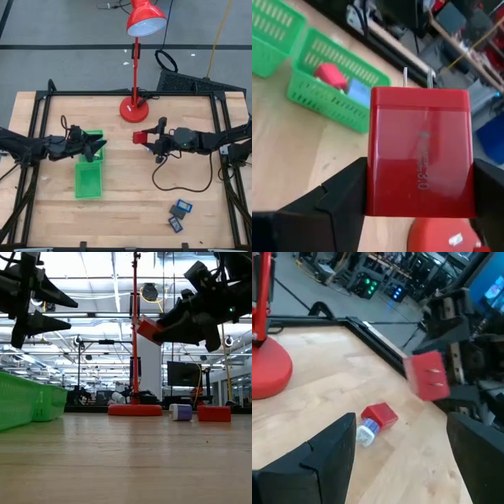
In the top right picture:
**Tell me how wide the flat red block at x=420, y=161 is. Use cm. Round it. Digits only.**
4

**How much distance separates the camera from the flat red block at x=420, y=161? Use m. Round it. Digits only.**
0.09

